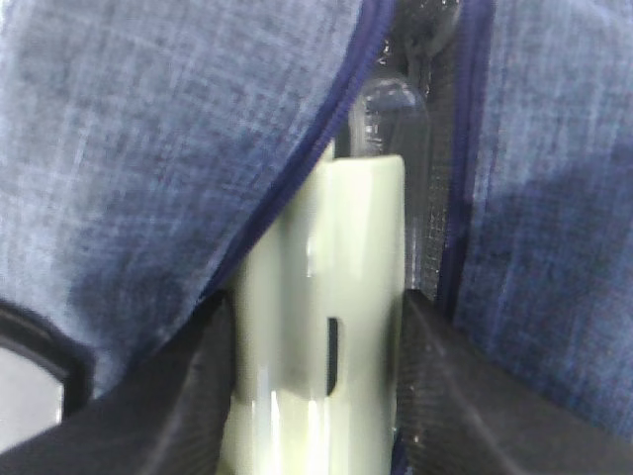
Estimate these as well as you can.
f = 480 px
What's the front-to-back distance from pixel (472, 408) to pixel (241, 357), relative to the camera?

around 0.037 meters

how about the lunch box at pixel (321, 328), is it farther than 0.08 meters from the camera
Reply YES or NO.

YES

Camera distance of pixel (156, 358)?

around 0.085 meters

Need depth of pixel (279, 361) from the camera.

around 0.104 meters

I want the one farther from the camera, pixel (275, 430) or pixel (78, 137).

pixel (275, 430)

